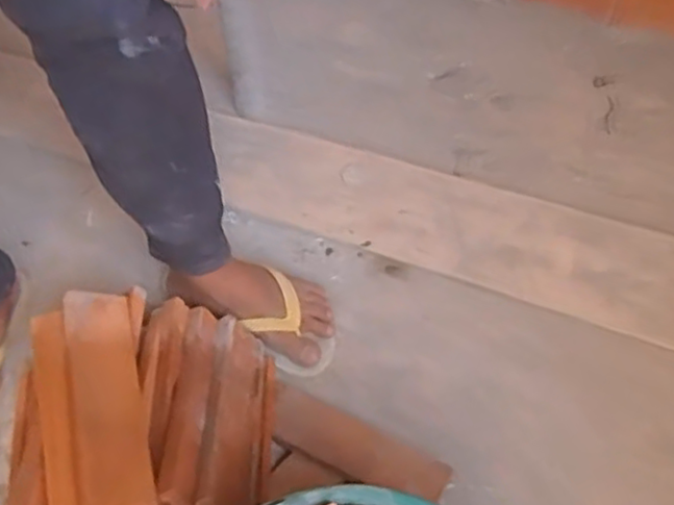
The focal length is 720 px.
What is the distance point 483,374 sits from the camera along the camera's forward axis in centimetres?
85.3

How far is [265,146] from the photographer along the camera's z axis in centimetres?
100.2

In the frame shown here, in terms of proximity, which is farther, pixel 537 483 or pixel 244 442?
pixel 537 483

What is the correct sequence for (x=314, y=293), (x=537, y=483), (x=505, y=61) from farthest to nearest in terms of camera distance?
(x=505, y=61)
(x=314, y=293)
(x=537, y=483)

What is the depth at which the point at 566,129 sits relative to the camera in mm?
1040

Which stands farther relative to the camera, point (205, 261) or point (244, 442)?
point (205, 261)

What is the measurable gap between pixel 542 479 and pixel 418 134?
0.49 m

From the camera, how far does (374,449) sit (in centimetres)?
76.5

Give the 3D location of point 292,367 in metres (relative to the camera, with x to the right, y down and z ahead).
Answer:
(-0.053, 0.135, 0.836)

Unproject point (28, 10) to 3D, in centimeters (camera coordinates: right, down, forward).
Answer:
(-24.1, -18.8, 55.9)

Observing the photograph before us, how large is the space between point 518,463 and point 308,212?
41.1cm

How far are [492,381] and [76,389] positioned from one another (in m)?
0.47

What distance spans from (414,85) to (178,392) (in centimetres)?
57.6

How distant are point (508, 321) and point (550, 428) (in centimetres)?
13.7

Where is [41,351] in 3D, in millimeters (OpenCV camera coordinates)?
(-295, 99, 703)

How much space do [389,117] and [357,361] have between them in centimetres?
36.7

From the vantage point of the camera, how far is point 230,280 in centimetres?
85.5

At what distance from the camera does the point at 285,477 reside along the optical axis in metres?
0.78

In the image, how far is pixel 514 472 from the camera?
0.80 m

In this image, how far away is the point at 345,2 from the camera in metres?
1.13

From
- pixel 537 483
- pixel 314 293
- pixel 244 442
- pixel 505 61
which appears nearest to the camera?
pixel 244 442

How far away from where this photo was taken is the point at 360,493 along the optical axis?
57.7cm
